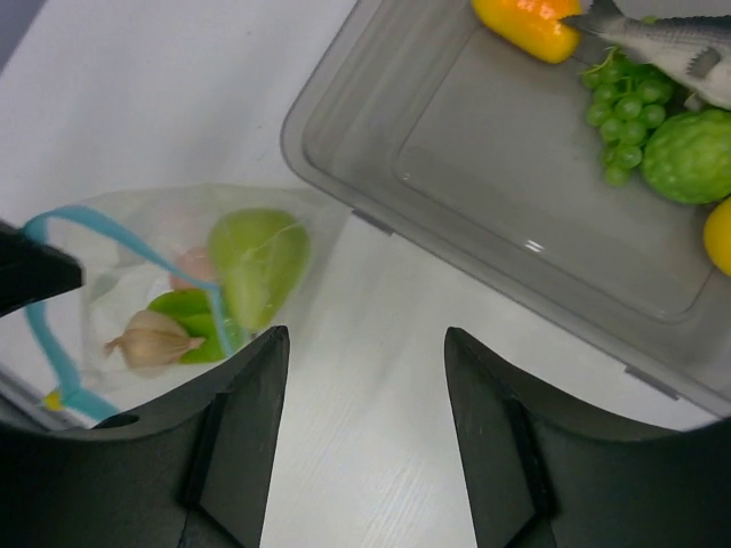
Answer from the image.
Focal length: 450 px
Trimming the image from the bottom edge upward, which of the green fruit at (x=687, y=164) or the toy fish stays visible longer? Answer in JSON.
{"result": "the toy fish"}

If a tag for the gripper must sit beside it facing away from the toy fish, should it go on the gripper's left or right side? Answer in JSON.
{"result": "left"}

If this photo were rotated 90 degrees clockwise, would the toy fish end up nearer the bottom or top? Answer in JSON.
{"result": "bottom"}

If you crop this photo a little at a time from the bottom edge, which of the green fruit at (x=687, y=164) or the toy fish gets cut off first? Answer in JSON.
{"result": "the green fruit"}

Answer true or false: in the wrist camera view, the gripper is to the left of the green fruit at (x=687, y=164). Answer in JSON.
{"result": "true"}

